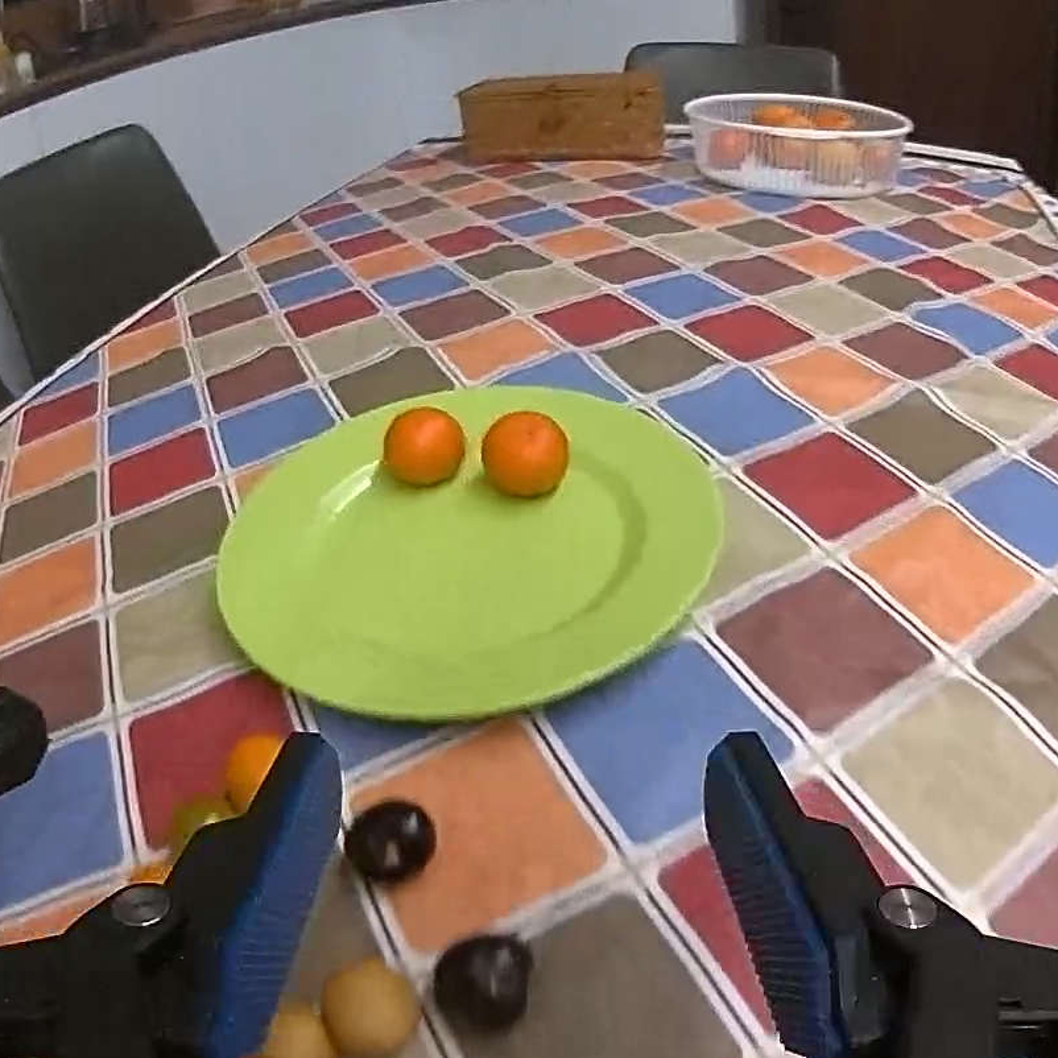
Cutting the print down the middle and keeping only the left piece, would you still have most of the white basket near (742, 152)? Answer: No.
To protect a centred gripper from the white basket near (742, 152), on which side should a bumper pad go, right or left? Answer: Right.
